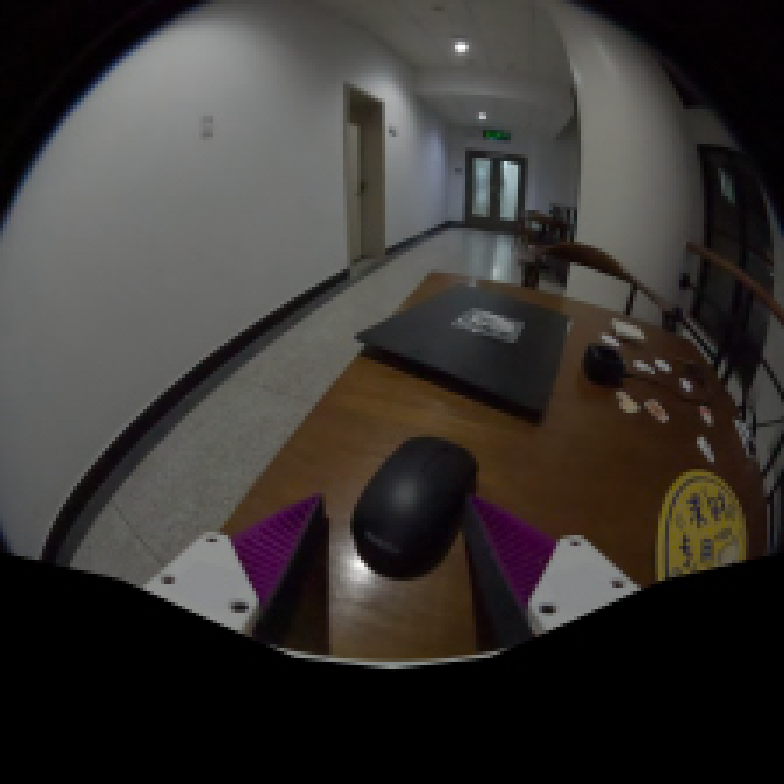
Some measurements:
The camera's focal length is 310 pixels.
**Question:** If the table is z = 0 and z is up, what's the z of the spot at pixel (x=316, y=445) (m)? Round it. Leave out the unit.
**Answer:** 0.00

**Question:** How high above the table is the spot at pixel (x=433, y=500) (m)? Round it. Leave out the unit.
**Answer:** 0.06

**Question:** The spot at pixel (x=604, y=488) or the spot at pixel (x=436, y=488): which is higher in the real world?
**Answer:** spot at pixel (x=436, y=488)

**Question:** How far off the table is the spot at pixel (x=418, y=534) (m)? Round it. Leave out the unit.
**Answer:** 0.05

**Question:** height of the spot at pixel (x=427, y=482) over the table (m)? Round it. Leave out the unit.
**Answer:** 0.06

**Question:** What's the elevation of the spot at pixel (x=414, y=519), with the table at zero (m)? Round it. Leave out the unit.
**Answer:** 0.05

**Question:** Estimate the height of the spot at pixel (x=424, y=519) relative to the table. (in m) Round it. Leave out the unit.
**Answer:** 0.05

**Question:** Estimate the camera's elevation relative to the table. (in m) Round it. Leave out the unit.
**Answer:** 0.19

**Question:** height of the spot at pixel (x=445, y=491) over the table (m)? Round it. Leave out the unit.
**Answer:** 0.06

